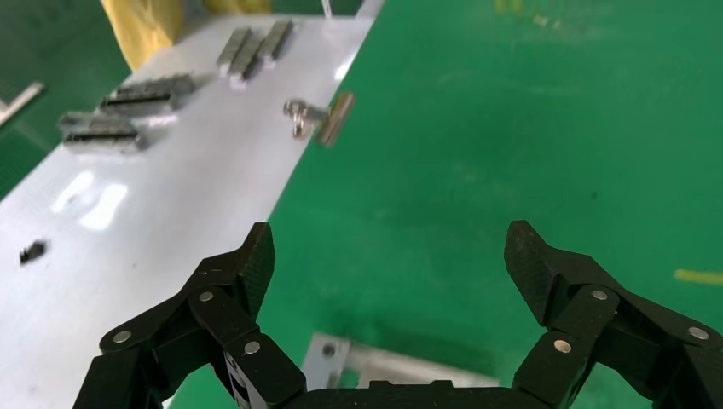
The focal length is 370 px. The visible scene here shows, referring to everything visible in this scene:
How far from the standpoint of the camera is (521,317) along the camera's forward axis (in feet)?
0.83

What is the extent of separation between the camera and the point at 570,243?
27.6 centimetres

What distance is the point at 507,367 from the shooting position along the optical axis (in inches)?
9.27
